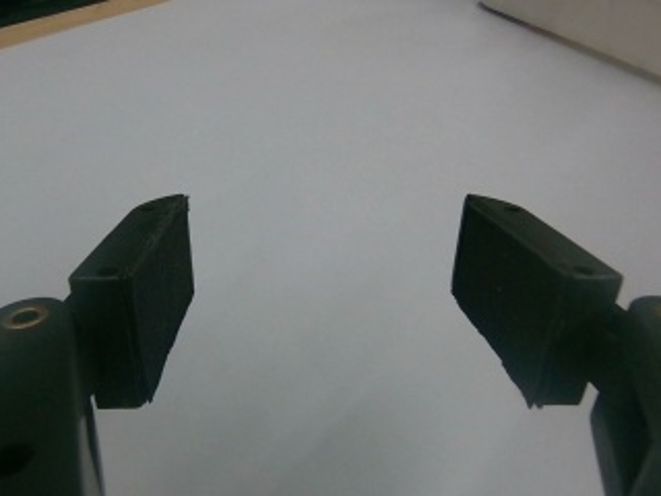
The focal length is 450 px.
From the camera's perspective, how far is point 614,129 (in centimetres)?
30.7

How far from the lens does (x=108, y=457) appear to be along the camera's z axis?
0.466 feet

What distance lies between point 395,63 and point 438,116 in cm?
6.9

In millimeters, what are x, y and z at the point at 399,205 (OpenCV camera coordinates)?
(35, -22, 237)

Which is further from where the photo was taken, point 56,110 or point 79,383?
point 56,110

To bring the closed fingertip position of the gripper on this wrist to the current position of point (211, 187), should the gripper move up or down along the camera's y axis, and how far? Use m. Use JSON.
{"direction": "up", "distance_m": 0.027}

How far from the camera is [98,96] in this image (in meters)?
0.270

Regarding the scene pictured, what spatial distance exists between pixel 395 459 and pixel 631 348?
10.4 centimetres

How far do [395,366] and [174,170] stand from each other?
0.495 ft

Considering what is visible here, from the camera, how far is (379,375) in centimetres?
17.4

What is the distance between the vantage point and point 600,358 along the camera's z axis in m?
0.079

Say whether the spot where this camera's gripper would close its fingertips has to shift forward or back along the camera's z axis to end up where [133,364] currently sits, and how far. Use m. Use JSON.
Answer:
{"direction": "back", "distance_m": 0.034}

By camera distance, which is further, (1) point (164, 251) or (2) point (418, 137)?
(2) point (418, 137)

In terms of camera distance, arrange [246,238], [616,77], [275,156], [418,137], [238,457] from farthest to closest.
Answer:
[616,77] → [418,137] → [275,156] → [246,238] → [238,457]

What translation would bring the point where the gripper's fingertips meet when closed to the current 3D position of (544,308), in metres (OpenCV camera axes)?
(0.041, 0.015, -0.025)

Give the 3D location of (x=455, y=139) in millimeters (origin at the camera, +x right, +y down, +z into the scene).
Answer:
(76, -66, 280)

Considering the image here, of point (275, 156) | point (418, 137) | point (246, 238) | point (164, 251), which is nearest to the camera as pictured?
point (164, 251)

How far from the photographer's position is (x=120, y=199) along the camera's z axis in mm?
217

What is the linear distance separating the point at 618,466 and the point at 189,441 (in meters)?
0.126

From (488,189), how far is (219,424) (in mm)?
185

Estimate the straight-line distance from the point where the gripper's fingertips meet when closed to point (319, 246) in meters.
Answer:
0.104

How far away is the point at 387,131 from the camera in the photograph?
0.912 ft

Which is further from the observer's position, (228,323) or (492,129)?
(492,129)

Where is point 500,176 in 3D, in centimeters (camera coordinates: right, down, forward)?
(9.6, -4.0, 26.1)

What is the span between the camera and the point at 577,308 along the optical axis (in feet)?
0.258

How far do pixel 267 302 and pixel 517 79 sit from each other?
0.265 metres

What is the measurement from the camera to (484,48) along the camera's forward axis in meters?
0.366
